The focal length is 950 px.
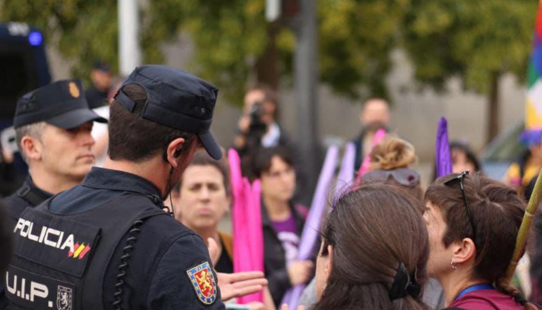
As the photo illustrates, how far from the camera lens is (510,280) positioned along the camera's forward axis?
2.93 meters

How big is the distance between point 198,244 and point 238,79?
13.3 meters

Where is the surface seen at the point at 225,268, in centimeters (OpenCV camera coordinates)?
(-20, 52, 438)

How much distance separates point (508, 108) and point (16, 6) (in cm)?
1925

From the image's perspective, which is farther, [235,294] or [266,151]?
[266,151]

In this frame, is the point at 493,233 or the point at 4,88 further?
the point at 4,88

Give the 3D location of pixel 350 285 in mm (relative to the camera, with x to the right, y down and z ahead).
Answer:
(193, 318, 2317)

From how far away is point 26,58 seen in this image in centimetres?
1239

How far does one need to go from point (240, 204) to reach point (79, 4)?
41.4 ft

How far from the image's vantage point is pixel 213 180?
4.62m

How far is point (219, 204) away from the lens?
4533 mm

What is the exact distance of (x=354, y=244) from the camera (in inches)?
91.5

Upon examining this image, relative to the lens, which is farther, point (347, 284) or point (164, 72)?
point (164, 72)

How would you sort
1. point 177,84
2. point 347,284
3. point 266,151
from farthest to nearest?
point 266,151 > point 177,84 > point 347,284

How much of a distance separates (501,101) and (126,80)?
28.6m

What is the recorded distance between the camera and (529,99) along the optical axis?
8.39m

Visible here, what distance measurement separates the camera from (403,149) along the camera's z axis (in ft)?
14.4

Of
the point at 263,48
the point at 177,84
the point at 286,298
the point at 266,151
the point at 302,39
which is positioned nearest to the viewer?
the point at 177,84

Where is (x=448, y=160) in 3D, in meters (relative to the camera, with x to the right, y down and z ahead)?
(0.75, 0.02, 3.97)

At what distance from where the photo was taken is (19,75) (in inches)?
485

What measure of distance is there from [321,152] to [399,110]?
19076 mm

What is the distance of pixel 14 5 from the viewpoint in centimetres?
1589

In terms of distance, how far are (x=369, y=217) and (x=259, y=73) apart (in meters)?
13.9
